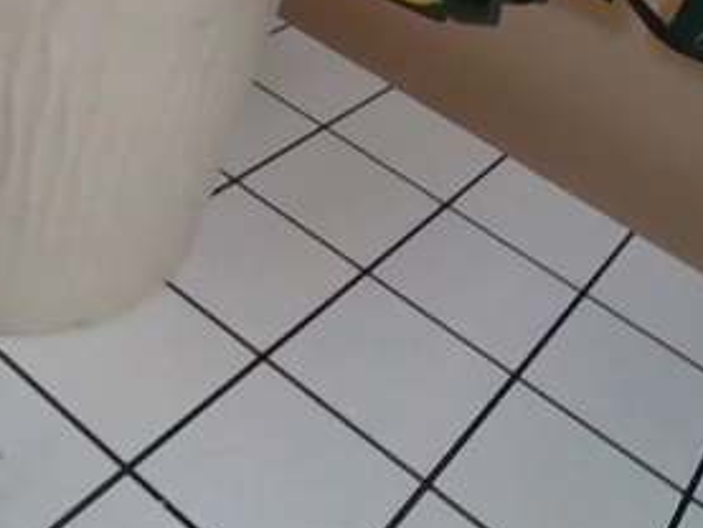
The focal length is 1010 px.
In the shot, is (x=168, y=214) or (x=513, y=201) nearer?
(x=168, y=214)

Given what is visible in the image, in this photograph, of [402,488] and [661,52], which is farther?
[661,52]

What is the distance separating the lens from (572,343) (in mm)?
599

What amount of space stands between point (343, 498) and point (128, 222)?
15.8 cm

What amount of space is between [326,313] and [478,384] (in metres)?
0.088

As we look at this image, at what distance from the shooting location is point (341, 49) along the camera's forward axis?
33.04 inches

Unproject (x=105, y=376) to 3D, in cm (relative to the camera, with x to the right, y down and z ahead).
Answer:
(-11.7, 5.3, 47.6)

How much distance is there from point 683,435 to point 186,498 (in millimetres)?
279

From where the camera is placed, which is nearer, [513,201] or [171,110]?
[171,110]

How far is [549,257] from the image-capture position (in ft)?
2.151

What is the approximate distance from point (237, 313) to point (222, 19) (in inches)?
7.60

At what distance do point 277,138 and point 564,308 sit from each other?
0.686ft

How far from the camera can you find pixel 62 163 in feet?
1.305

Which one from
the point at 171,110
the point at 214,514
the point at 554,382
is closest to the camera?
the point at 171,110

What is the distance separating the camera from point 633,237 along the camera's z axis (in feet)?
2.295

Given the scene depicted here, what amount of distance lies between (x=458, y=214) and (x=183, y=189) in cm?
24.4

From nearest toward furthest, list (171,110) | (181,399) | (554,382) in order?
(171,110) < (181,399) < (554,382)

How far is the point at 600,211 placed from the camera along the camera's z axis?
78.2cm

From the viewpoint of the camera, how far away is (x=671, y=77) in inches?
28.10

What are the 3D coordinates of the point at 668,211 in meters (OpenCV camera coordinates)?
(0.228, -0.040, 0.757)

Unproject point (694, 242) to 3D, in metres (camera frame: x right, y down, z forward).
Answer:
(0.245, -0.018, 0.757)

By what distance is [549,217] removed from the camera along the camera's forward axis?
2.256 feet

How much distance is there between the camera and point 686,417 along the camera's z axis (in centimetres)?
58.3
